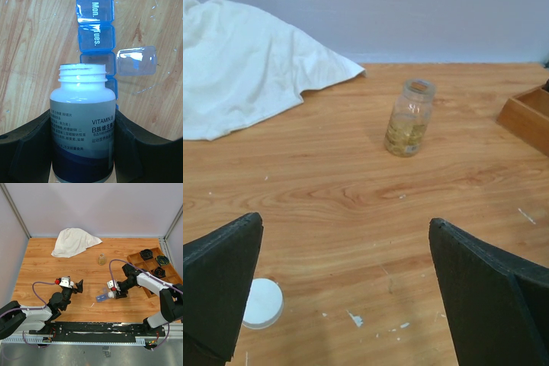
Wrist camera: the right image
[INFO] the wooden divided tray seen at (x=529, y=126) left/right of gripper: right
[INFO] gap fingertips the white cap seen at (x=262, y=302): 14 cm
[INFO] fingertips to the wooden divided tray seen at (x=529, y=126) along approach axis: 29 cm
